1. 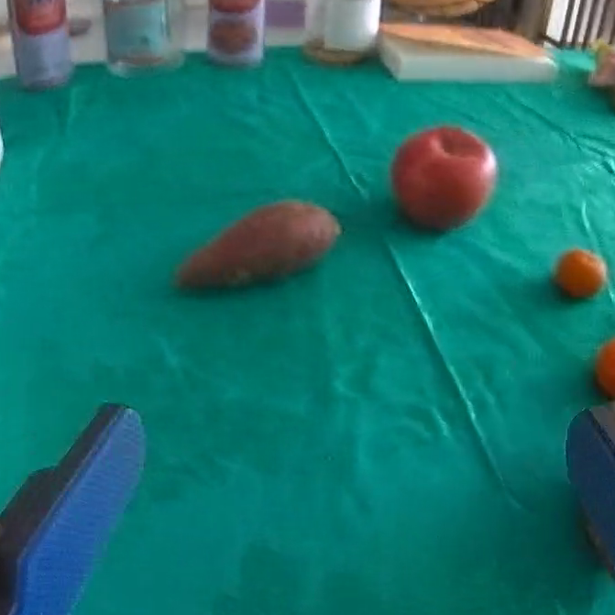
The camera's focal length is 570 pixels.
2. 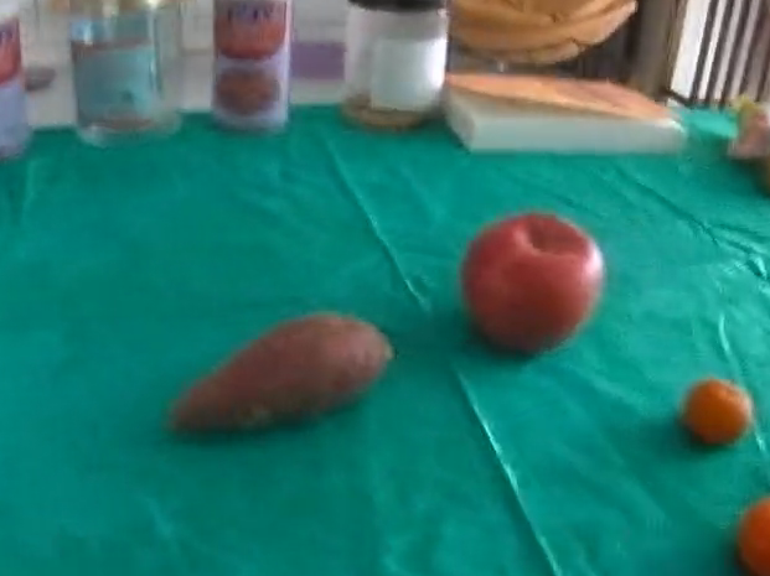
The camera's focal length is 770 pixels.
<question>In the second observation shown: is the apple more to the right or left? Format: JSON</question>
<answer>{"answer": "right"}</answer>
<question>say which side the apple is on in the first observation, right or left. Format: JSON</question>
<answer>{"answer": "right"}</answer>
